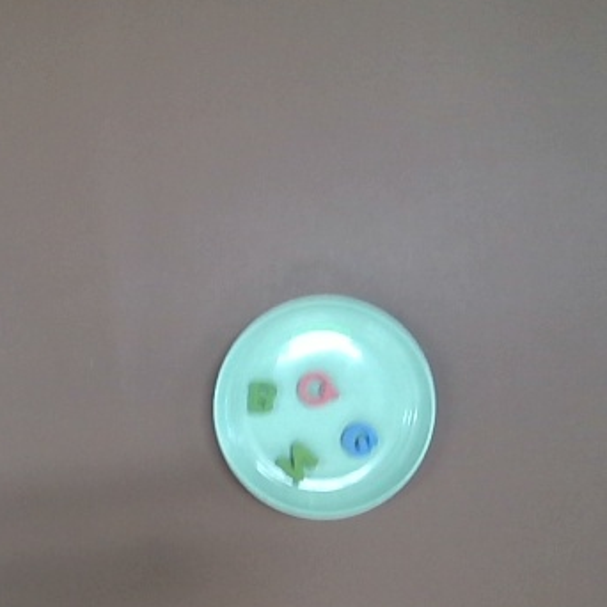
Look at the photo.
> Let me know whether the mint plate @ [327, 332] exceeds 12 cm in width. (Y/N)
Y
